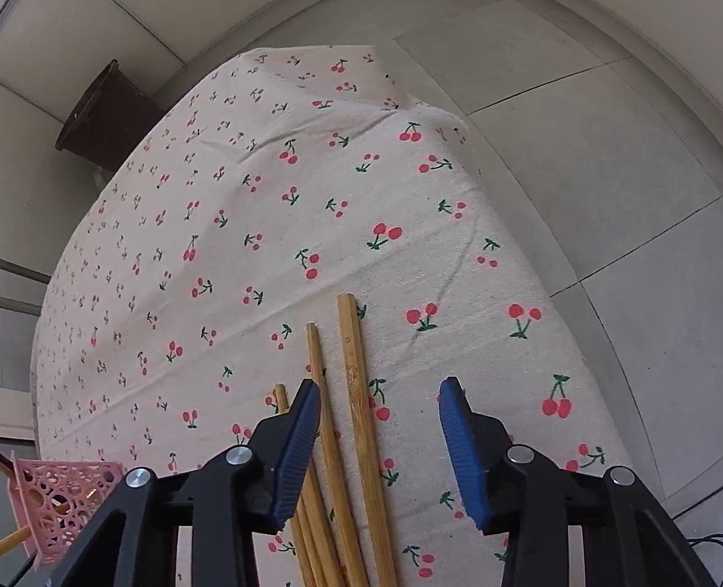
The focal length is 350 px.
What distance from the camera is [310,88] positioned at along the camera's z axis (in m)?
0.240

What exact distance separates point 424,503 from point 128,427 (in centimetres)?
22.5

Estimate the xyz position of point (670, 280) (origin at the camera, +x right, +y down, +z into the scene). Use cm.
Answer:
(37.4, -1.9, 30.3)

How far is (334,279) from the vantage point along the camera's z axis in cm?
17.0

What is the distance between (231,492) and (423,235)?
0.429 feet

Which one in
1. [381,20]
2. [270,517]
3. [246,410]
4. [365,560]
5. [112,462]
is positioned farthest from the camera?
[381,20]

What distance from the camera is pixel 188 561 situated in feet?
0.540

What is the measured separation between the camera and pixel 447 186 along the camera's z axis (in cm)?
16.3

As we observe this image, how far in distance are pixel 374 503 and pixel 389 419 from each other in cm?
3.8

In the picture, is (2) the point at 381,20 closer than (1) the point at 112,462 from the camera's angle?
No

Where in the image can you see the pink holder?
[64, 500]

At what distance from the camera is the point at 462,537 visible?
4.55 inches

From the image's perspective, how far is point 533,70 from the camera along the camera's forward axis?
446 mm

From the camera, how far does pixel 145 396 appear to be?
20.9 centimetres

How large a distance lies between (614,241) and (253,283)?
0.404m

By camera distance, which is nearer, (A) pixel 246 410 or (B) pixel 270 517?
(B) pixel 270 517

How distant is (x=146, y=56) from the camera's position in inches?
26.55

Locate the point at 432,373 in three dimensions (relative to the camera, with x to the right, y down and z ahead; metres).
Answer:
(0.029, 0.033, 0.140)
